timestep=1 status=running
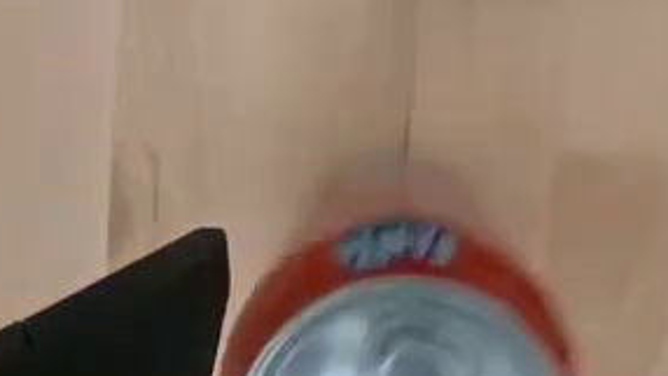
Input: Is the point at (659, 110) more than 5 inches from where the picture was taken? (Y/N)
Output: Y.
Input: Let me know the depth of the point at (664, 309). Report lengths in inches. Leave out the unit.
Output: 9.3
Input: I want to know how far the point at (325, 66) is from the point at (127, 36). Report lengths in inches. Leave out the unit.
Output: 2.4
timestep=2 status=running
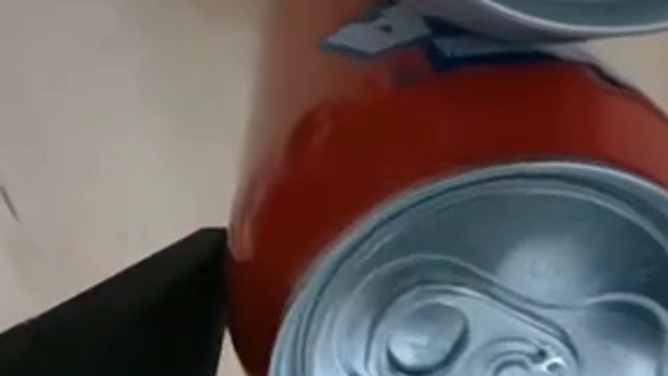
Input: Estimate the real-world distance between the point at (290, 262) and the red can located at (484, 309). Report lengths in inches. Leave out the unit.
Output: 0.9
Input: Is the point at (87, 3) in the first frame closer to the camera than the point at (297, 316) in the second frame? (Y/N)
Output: N.
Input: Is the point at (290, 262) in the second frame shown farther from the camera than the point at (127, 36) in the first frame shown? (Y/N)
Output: N.
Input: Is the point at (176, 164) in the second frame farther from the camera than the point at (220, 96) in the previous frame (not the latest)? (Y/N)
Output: N.
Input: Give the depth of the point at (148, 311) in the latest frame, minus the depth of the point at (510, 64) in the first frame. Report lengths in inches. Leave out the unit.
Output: -5.6
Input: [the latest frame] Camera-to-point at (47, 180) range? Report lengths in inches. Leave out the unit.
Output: 7.9
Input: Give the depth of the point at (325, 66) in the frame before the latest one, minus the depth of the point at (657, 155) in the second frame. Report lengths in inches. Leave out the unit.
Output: 5.9
